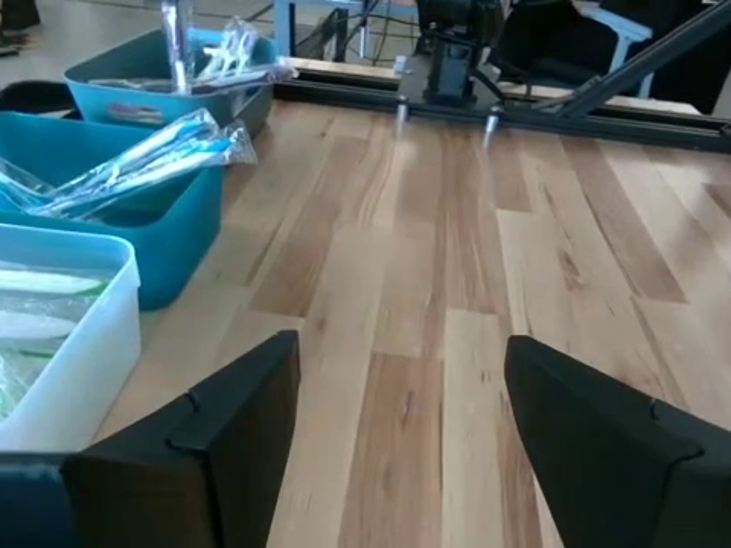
1. Tell me how far into the scene the spot at pixel (284, 134) sits, measured from the camera.
20.9 inches
2. how far past the spot at pixel (562, 480) is the spot at pixel (154, 270), depth-wise
8.0 inches
3. Distance of the spot at pixel (663, 238) from the lens?
16.7 inches
